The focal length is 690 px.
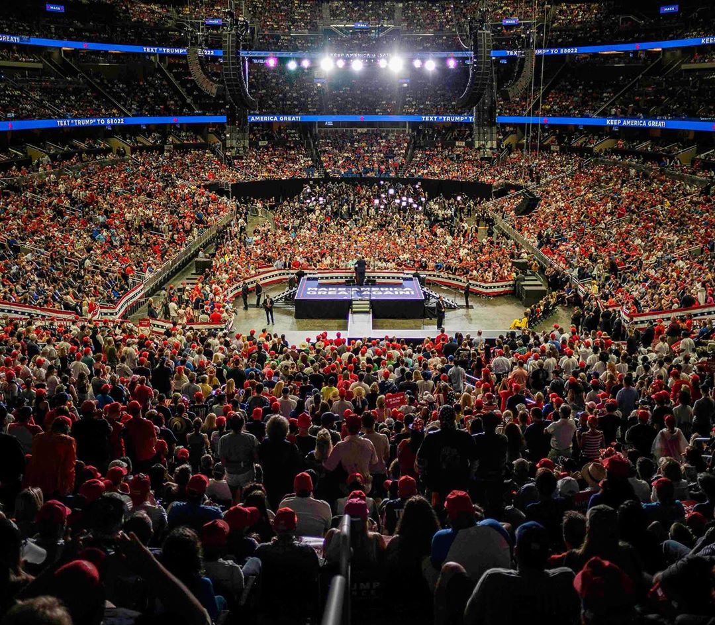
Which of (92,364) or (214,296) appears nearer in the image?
(92,364)

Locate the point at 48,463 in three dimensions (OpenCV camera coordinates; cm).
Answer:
(-287, 140, 641)

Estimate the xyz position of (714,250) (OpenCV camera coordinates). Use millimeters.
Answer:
(13115, -2261, 25375)

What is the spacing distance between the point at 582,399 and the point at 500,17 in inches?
1943

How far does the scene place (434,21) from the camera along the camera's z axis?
56.1 metres

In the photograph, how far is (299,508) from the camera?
5578 mm

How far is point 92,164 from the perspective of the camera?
4119 cm

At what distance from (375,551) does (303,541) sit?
1.77ft

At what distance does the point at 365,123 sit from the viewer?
56.7 m

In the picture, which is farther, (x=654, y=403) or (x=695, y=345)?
(x=695, y=345)

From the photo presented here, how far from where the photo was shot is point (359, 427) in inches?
282

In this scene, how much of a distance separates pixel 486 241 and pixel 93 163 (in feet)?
78.1

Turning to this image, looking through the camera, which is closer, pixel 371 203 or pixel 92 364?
pixel 92 364

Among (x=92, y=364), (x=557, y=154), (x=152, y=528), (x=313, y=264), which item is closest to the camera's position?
(x=152, y=528)

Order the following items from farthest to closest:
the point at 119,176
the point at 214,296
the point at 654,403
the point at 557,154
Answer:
the point at 557,154
the point at 119,176
the point at 214,296
the point at 654,403

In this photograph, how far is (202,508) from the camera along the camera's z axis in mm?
5367

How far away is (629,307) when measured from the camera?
873 inches

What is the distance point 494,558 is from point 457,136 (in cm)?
5217

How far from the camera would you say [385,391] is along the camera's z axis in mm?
12305

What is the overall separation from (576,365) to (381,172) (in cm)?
3691

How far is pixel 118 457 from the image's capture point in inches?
308

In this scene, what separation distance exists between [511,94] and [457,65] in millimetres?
27525

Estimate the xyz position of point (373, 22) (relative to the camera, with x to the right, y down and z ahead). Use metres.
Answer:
(1.26, -23.52, 56.06)
